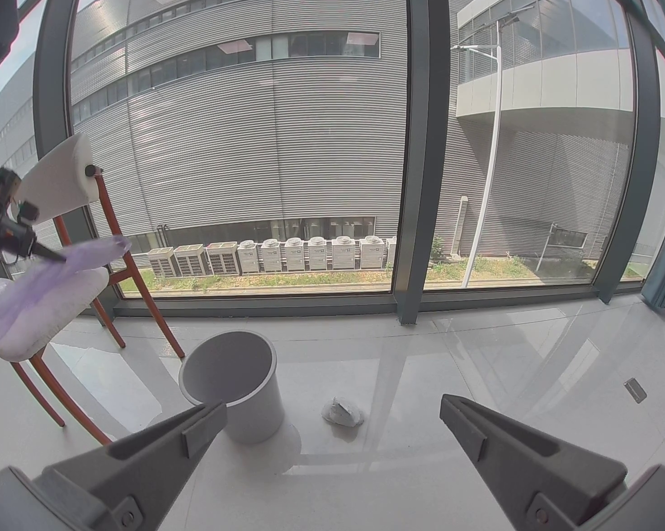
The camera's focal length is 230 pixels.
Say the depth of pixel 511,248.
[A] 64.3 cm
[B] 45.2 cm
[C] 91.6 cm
C
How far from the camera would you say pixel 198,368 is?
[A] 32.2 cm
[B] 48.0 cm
B
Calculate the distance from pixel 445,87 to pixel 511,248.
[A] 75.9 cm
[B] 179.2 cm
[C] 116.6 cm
A
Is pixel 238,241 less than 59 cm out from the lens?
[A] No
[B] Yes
A
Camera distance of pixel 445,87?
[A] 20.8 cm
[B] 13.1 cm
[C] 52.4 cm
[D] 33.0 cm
C
